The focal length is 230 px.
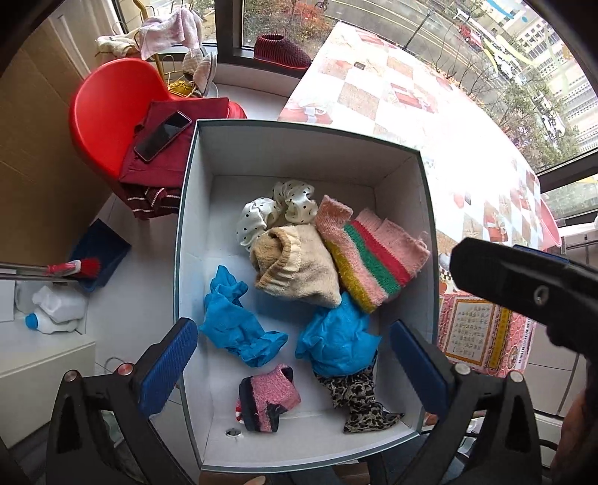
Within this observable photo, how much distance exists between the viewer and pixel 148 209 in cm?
47.3

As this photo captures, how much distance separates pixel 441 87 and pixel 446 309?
0.493m

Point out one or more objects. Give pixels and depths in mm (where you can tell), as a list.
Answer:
- red chair (107, 108)
- leopard-print cloth (354, 395): 185 mm
- polka-dot scrunchie (276, 208): 210 mm
- pink sock (269, 395): 175 mm
- phone (162, 135): 466 mm
- patterned pink carton (483, 331): 154 mm

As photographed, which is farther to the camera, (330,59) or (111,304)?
(111,304)

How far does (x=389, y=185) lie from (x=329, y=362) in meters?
0.199

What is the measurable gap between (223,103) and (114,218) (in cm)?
63.1

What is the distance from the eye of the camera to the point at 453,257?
67mm

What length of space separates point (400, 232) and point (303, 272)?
4.20 inches

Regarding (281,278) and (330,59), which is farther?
(330,59)

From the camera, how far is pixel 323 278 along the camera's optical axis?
0.191 m

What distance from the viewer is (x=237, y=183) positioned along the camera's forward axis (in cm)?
24.4

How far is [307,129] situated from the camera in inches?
6.53

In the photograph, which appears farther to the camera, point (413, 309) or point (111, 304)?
point (111, 304)

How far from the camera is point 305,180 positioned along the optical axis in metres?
0.258

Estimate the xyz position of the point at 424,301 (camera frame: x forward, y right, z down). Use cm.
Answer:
(17.9, 11.7, 4.2)

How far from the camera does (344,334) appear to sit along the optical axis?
0.599ft

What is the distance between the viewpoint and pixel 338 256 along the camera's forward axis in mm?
206

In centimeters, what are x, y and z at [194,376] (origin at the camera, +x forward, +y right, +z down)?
(15.7, -8.1, 10.0)
